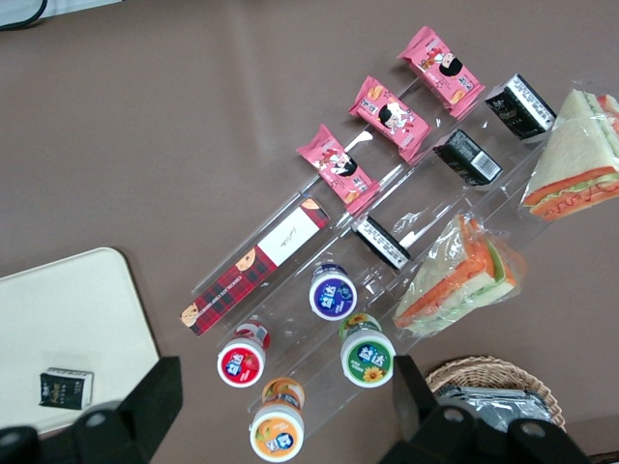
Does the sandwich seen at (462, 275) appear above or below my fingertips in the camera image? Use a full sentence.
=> The sandwich seen at (462, 275) appears above the fingertips in the camera image.
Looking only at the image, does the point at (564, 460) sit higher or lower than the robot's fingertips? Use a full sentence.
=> In the image, the point at (564, 460) appears lower than the robot's fingertips.
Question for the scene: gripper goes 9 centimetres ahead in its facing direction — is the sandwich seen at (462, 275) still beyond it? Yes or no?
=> yes
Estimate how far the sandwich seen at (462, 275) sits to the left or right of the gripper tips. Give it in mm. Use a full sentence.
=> The horizontal offset in the image from the tool tip to the sandwich seen at (462, 275) is 151 millimetres to the right.
